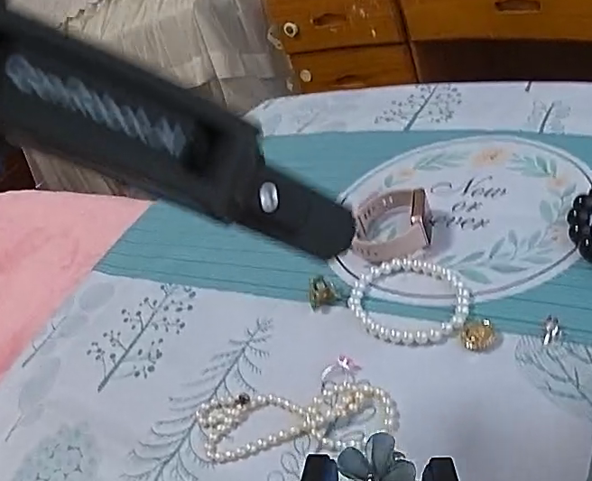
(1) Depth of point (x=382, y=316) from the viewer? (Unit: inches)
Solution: Roughly 12.7 inches.
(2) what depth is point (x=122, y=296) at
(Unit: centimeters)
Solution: Looks like 45.3 centimeters.
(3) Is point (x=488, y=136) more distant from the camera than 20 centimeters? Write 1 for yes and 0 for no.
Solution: 1
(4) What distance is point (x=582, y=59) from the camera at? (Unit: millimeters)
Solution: Approximately 894 millimeters.
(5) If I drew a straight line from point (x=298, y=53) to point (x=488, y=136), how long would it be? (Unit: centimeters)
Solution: It comes to 93.4 centimeters.
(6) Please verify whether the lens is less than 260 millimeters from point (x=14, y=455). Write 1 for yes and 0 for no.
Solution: 0
